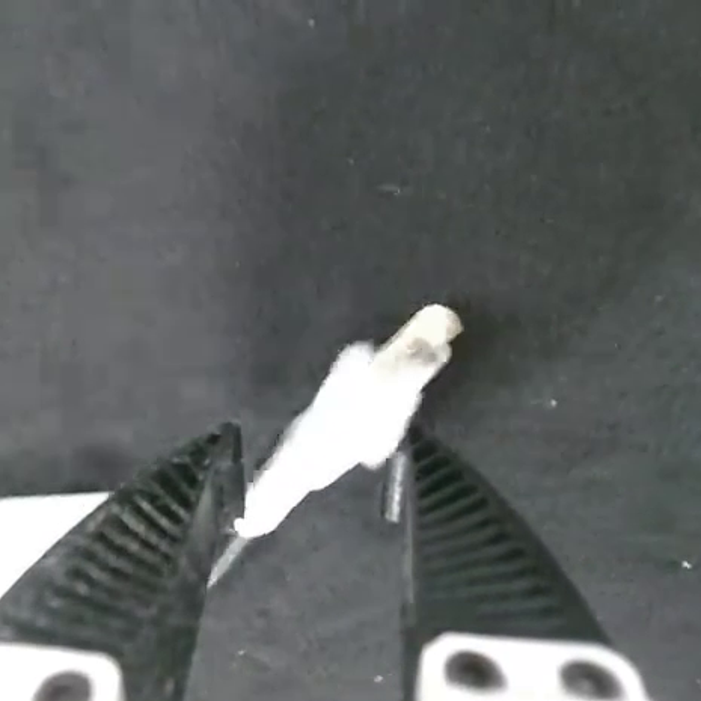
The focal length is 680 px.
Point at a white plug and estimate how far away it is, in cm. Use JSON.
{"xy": [347, 415], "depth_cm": 12.3}
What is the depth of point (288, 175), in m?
0.109
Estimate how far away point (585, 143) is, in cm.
10.4
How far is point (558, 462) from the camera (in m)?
0.129
